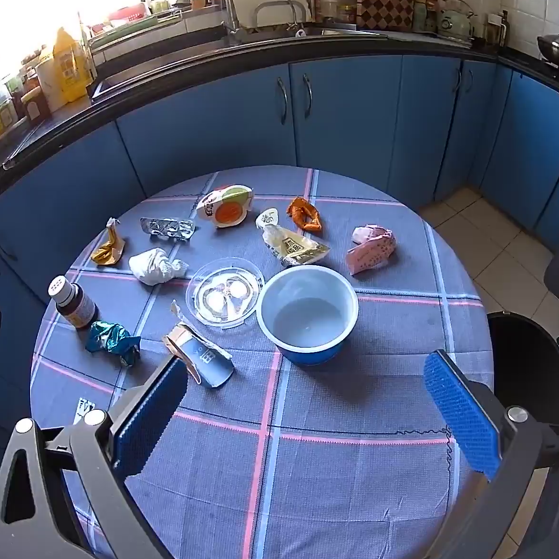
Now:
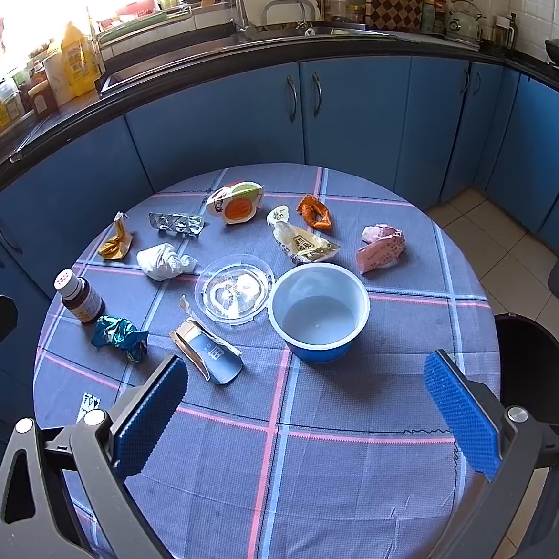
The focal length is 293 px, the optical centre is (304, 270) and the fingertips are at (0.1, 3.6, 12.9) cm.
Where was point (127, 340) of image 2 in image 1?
[120, 345]
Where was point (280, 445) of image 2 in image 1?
[272, 447]
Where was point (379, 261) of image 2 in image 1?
[369, 261]
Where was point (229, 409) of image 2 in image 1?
[221, 412]
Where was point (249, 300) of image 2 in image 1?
[239, 303]
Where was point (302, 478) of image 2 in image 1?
[295, 480]
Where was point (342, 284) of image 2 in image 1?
[331, 285]
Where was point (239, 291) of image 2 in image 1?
[229, 295]
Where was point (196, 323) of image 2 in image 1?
[188, 327]
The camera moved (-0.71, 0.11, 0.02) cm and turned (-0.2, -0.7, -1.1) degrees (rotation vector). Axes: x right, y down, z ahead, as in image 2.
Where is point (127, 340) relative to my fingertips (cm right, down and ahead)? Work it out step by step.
Same point in image 1: (120, 345)
Lens distortion: too large to triangulate
Depth ≈ 24.2 cm
Right of the camera ≈ -17.3 cm
Down from the camera ≈ 6.8 cm
Offset = (right, down, depth) - fingertips = (-17.3, 6.8, 24.2) - (0.1, 3.6, 12.9) = (-17.4, 3.2, 11.3) cm
Would the fingertips close on that exact spot? no
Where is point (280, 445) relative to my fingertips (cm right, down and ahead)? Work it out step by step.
Same point in image 1: (272, 447)
Lens distortion: too large to triangulate
Depth ≈ 21.3 cm
Right of the camera ≈ -2.0 cm
Down from the camera ≈ 14.5 cm
Offset = (right, down, depth) - fingertips = (-2.0, 14.5, 21.3) - (0.1, 3.6, 12.9) = (-2.1, 10.9, 8.4) cm
Would the fingertips close on that exact spot? no
